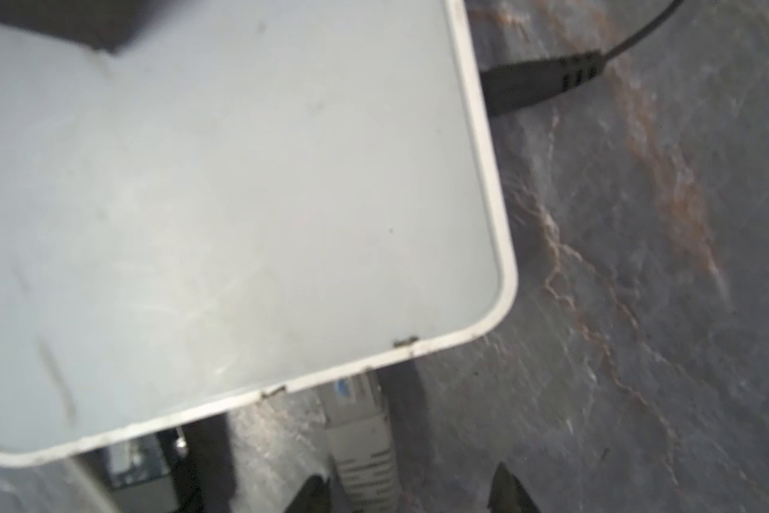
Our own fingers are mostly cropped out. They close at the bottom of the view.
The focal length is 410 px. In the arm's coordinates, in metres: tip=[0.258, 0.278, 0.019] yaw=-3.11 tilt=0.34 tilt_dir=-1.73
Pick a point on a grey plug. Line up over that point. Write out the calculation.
Grey plug: pixel (362, 439)
Spot straight below the gripper: (403, 477)
Gap right in the image ~ -0.009 m
Gap up in the image ~ 0.016 m
Image right, in the arm's axes = (cos(yaw), sin(yaw)) = (cos(-3.11), sin(-3.11)) = (-1.000, -0.032)
Image up, in the arm's axes = (-sin(yaw), cos(yaw)) = (0.032, -1.000)
Move = gap right * image right + gap up * image up = -0.009 * (-1.000, -0.032) + 0.016 * (0.032, -1.000) = (0.010, -0.016) m
Goal = tip + move = (0.258, 0.278) + (0.010, -0.016) = (0.268, 0.262) m
Length of the move = sqrt(0.010**2 + (-0.016)**2) = 0.019 m
Already lined up (within 0.02 m)? 0.019 < 0.02, so yes
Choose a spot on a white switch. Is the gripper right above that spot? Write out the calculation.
White switch: pixel (175, 187)
Spot straight below the gripper: (403, 477)
Gap right in the image ~ -0.041 m
Gap up in the image ~ 0.066 m
Image right, in the arm's axes = (cos(yaw), sin(yaw)) = (cos(-3.11), sin(-3.11)) = (-1.000, -0.032)
Image up, in the arm's axes = (-sin(yaw), cos(yaw)) = (0.032, -1.000)
Move = gap right * image right + gap up * image up = -0.041 * (-1.000, -0.032) + 0.066 * (0.032, -1.000) = (0.043, -0.065) m
Goal = tip + move = (0.258, 0.278) + (0.043, -0.065) = (0.301, 0.213) m
Length of the move = sqrt(0.043**2 + (-0.065)**2) = 0.078 m
Lined up (within 0.02 m)? 0.078 >= 0.02, so no
